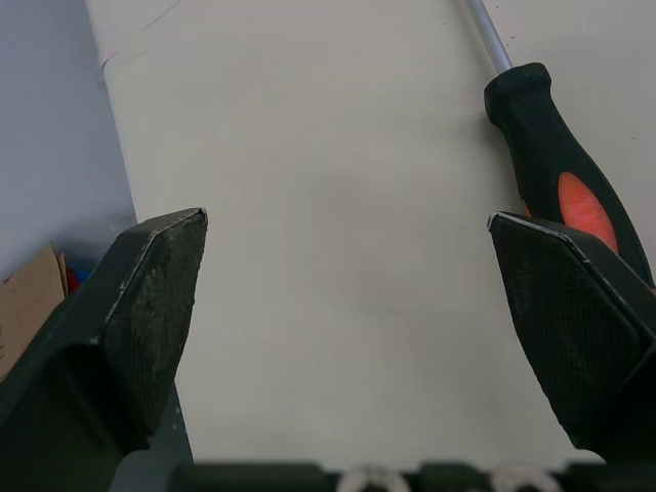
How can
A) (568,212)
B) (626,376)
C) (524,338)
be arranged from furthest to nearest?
(568,212) > (524,338) > (626,376)

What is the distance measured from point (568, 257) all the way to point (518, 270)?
0.017 metres

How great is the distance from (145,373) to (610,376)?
0.071 metres

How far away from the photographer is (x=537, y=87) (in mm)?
152

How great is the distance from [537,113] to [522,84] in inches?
0.54

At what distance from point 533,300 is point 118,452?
7.9cm

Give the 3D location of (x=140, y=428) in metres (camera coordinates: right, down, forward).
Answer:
(-0.030, 0.029, 0.064)

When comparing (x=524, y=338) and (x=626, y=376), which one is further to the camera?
(x=524, y=338)

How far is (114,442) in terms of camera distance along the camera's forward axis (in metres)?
0.063

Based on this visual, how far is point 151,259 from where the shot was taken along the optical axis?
0.066 meters

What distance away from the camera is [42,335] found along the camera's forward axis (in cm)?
5.5

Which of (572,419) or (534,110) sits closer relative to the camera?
(572,419)

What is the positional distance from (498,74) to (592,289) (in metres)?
0.136

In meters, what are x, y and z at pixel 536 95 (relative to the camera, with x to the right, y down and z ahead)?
(0.079, -0.057, 0.152)

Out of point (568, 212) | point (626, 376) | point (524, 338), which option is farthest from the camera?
point (568, 212)

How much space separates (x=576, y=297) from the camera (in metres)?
0.066

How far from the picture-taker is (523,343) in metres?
0.082

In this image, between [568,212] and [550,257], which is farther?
[568,212]

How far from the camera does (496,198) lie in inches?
6.04

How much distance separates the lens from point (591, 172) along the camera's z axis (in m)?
0.138

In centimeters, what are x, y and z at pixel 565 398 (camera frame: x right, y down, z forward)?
(4.1, 2.6, 6.9)

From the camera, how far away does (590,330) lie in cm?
6.3

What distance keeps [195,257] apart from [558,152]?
12.9cm
